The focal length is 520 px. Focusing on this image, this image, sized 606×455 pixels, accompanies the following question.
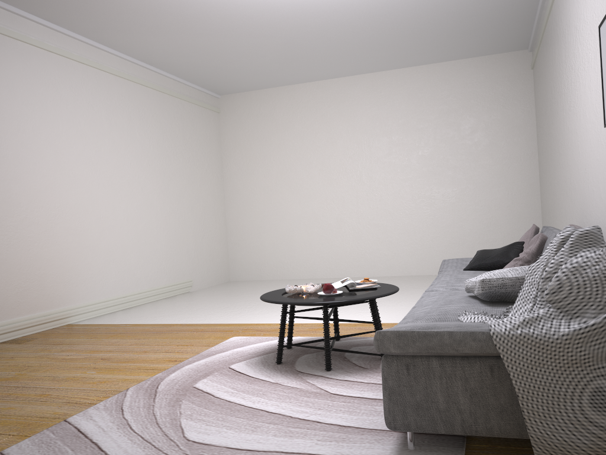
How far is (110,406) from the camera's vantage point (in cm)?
278

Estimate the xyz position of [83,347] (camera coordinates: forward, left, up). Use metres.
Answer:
(4.37, 2.00, -0.99)

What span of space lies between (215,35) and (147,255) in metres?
2.94

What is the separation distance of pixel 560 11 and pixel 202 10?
138 inches

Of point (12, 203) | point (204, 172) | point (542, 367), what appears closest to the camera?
point (542, 367)

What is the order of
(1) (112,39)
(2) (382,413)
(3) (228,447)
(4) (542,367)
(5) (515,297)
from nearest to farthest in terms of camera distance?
(4) (542,367), (3) (228,447), (2) (382,413), (5) (515,297), (1) (112,39)

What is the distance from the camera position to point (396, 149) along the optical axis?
8.18m

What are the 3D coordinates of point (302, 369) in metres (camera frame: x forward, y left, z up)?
(3.24, 0.13, -0.88)

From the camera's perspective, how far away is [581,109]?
4.02 m

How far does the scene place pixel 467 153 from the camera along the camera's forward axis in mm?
7860

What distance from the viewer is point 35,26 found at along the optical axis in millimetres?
5420

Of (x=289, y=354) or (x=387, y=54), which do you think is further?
(x=387, y=54)

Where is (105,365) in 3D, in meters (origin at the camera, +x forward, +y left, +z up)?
(3.72, 1.55, -0.97)

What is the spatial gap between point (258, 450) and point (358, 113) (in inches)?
269

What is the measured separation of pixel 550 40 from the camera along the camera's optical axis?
5509 millimetres

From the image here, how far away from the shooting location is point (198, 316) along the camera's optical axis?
561 cm

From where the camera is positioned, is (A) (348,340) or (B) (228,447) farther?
(A) (348,340)

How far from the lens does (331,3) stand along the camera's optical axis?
18.2 ft

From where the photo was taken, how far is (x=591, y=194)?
3.83 m

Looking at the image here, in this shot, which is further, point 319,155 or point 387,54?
point 319,155

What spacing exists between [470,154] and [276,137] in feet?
10.4

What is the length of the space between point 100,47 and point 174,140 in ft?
5.80

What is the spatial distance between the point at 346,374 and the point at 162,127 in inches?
217
